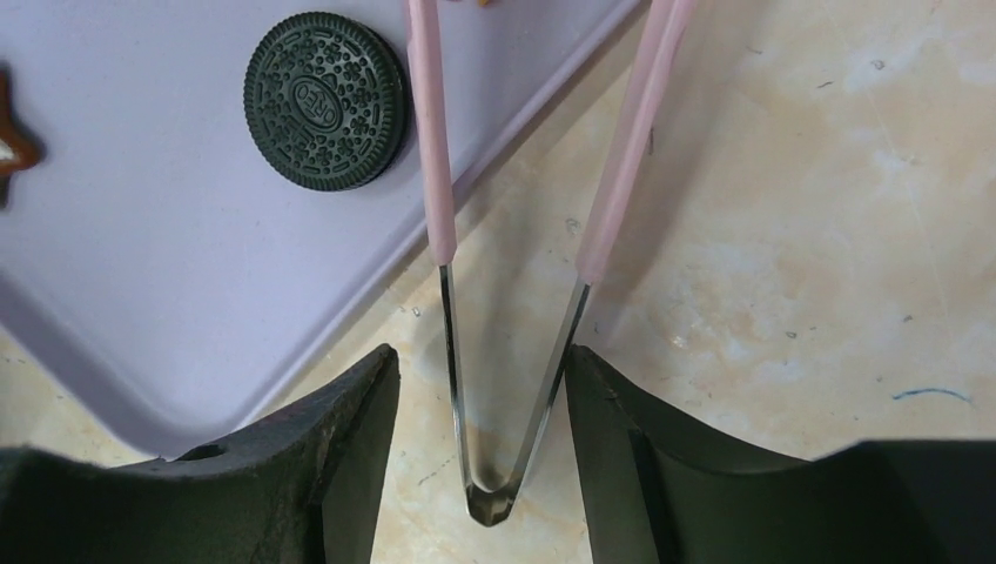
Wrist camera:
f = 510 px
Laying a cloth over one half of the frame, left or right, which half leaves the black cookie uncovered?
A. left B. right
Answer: B
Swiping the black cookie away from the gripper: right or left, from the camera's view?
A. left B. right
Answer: A
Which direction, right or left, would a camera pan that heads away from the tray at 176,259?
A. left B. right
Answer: B
